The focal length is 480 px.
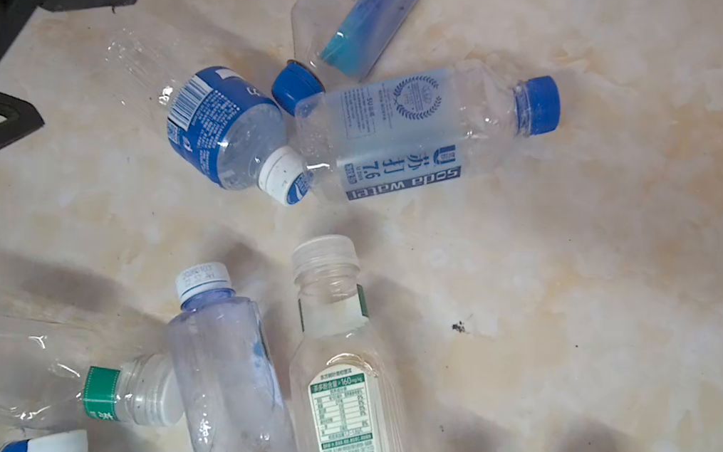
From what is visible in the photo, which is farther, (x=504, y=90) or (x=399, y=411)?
(x=504, y=90)

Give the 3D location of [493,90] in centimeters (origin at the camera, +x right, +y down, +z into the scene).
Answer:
(7.9, -7.5, 29.1)

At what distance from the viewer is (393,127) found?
28.7cm

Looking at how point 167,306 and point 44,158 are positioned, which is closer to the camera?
point 167,306

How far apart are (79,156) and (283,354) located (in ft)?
0.722

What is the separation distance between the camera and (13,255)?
365 mm

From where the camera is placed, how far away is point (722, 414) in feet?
0.865

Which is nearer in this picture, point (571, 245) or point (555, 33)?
point (571, 245)

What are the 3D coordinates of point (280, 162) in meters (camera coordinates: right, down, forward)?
(-0.050, -0.036, 0.303)

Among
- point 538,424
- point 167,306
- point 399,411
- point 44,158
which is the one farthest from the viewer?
point 44,158

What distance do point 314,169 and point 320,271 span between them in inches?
2.33

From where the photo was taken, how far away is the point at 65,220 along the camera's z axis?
0.367 meters

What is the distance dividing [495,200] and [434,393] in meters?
0.127

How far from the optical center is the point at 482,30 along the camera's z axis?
36.5 centimetres

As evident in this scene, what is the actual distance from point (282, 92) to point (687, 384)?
0.995 ft

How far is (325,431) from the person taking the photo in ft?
0.780

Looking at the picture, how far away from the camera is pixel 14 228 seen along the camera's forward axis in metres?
0.372

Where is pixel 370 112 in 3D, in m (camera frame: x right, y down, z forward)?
(0.006, -0.062, 0.292)

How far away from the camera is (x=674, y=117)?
324 millimetres

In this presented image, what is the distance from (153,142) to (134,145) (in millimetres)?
15

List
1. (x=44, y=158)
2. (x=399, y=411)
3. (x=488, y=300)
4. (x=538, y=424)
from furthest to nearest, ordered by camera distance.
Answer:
(x=44, y=158), (x=488, y=300), (x=538, y=424), (x=399, y=411)

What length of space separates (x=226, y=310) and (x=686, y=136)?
1.034 ft

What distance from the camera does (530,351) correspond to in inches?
11.43
